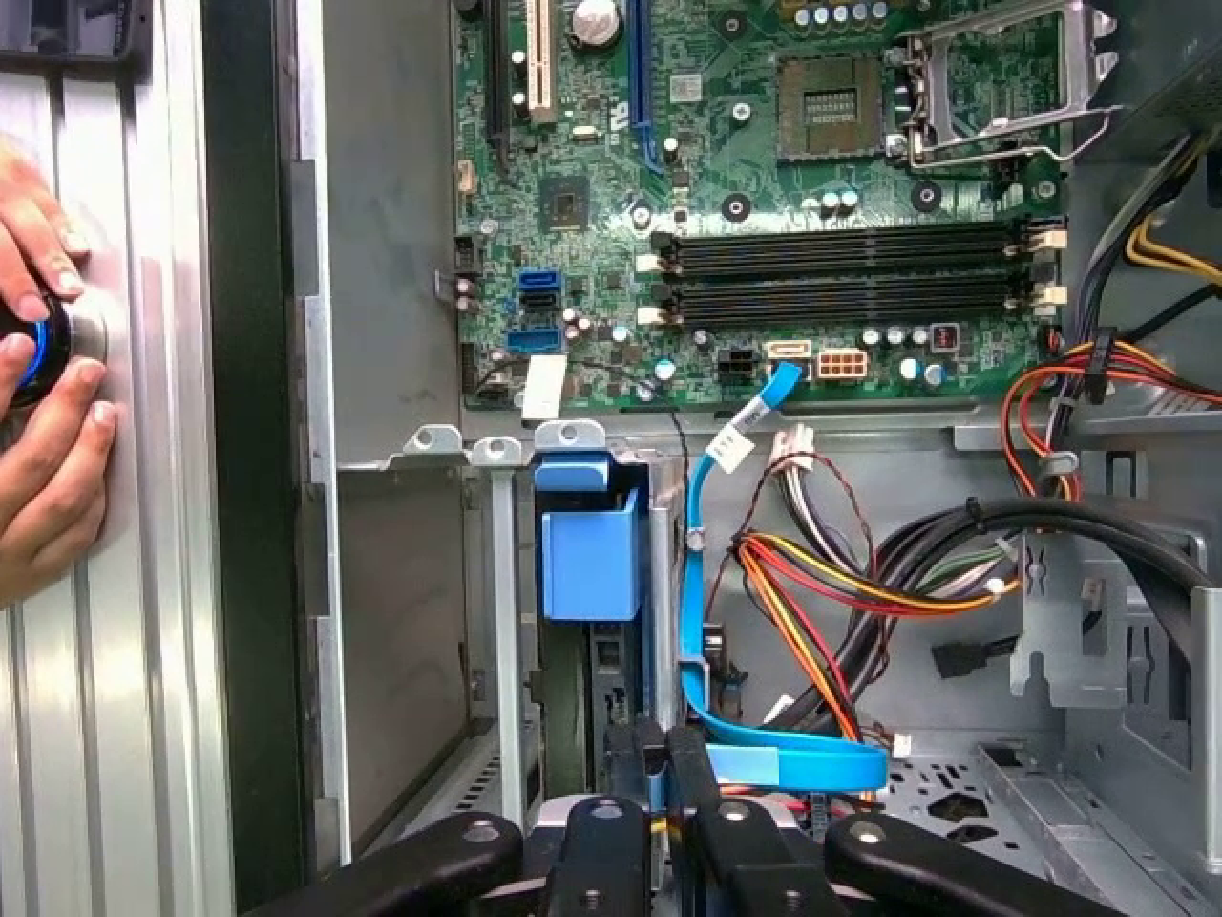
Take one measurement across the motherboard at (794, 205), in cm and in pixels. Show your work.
True size ≈ 24.9 cm
Endpoints: (457, 205), (1066, 205)
Size in pixels = 1066 - 457 = 609 px
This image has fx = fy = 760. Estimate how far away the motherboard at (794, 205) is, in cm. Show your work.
Depth = focal length * true size / size in pixels = 760 * 24.9 / 609 = 31.1 cm
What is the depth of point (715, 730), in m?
0.231
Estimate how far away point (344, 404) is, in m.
0.243
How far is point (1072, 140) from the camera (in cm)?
27.9
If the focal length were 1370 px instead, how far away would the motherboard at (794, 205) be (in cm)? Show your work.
Depth = focal length * true size / size in pixels = 1370 * 24.9 / 609 = 56.0 cm
